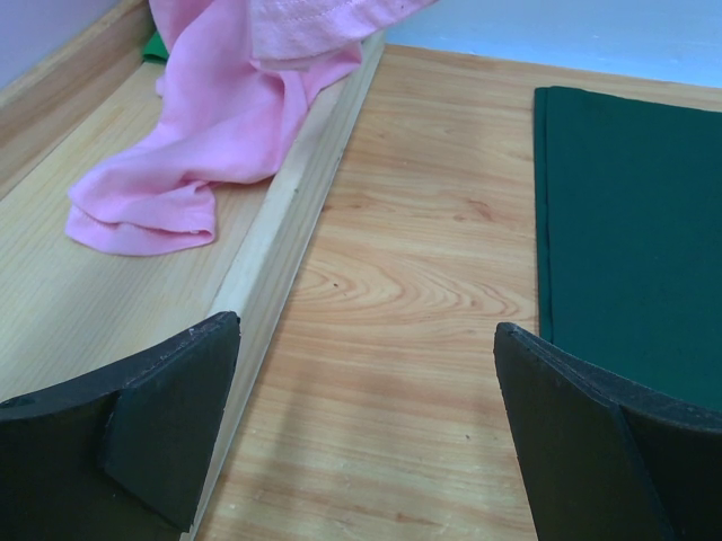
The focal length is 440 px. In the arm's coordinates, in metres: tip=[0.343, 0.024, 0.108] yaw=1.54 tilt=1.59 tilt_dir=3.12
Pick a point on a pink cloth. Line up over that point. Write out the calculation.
Pink cloth: pixel (234, 113)
Spot straight below the gripper: (361, 433)
Offset right in the picture ≈ -0.104 m
Offset up in the picture ≈ 0.219 m
Picture right, in the arm's axes = (cos(yaw), sin(yaw)) = (cos(1.54), sin(1.54)) = (0.031, 1.000)
Picture up, in the arm's axes = (-sin(yaw), cos(yaw)) = (-1.000, 0.031)
Move = offset right × picture right + offset up × picture up = -0.104 × (0.031, 1.000) + 0.219 × (-1.000, 0.031) = (-0.222, -0.097) m
Goal = tip + move = (0.343, 0.024) + (-0.222, -0.097) = (0.121, -0.073) m
Distance to move = √((-0.222)² + (-0.097)²) = 0.242 m
Lined up to begin with (within 0.02 m)? 0.242 ≥ 0.02, so no
